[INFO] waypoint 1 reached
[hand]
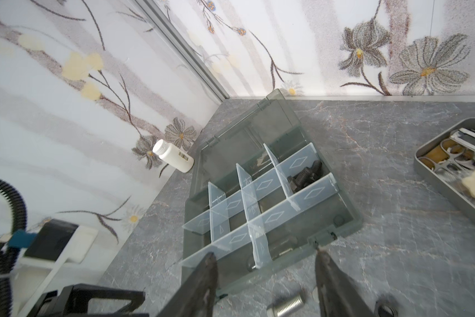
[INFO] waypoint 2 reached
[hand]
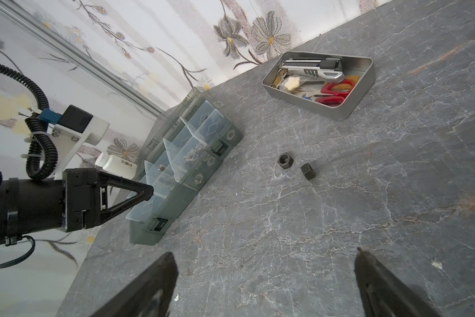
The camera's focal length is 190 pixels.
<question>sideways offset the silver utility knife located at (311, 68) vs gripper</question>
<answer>Right 8.7 centimeters</answer>
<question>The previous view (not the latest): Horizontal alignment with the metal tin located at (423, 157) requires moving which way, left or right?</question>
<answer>Right</answer>
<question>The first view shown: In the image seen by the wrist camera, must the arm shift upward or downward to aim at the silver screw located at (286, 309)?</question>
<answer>Down</answer>
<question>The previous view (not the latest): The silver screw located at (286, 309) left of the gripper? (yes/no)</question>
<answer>No</answer>
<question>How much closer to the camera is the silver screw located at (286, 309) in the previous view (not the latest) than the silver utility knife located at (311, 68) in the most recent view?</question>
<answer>8.8 centimeters</answer>
